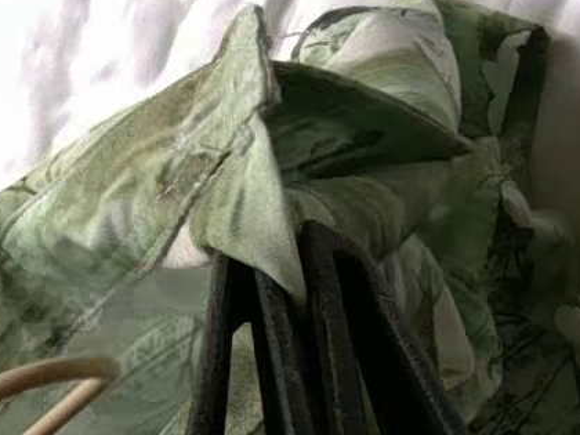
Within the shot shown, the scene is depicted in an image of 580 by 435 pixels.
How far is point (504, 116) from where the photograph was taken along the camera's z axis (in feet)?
1.23

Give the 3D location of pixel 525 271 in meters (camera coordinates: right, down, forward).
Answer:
(0.091, 0.021, 0.357)

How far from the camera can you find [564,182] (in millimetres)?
373

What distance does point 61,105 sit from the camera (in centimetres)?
53.0

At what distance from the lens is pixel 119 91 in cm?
50.7

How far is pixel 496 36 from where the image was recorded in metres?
0.37

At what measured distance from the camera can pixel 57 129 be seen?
1.753 ft

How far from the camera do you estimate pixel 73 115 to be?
527mm

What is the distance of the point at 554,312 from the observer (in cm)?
34.8

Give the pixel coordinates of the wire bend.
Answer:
[57,373]
